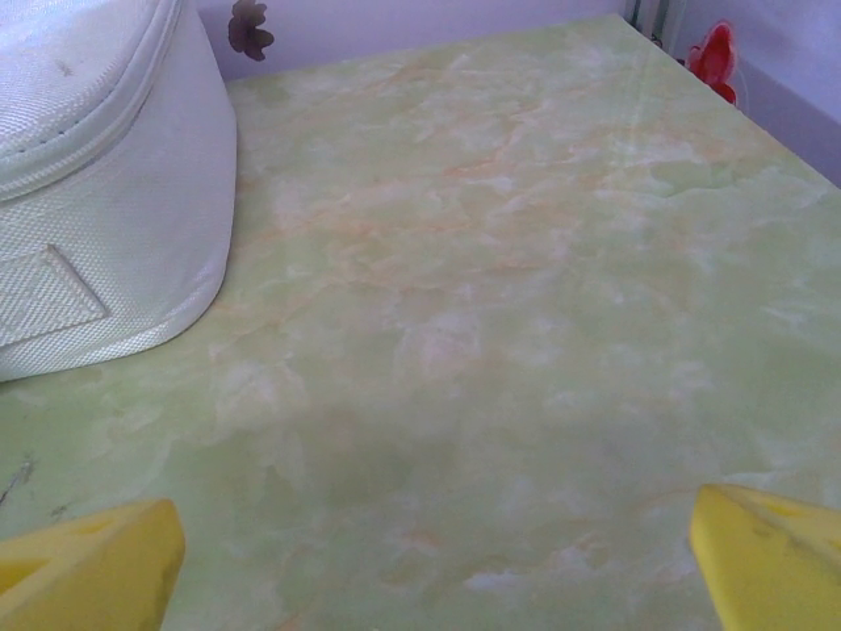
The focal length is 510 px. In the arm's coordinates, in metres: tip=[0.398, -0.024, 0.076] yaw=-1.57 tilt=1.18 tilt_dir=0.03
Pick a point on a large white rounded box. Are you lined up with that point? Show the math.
Large white rounded box: at (118, 128)
Where the gripper would land if it went straight down: (452, 608)
Offset right in the picture ≈ -0.097 m
Offset up in the picture ≈ 0.120 m
Picture right, in the arm's axes = (cos(yaw), sin(yaw)) = (cos(-1.57), sin(-1.57)) = (0.001, -1.000)
Picture up, in the arm's axes = (-sin(yaw), cos(yaw)) = (1.000, 0.001)
Move = offset right × picture right + offset up × picture up = -0.097 × (0.001, -1.000) + 0.120 × (1.000, 0.001) = (0.120, 0.097) m
Target = tip + move = (0.398, -0.024) + (0.120, 0.097) = (0.518, 0.073) m
Length of the move = √(0.120² + 0.097²) = 0.154 m
Lined up (within 0.02 m)? 0.154 ≥ 0.02, so no
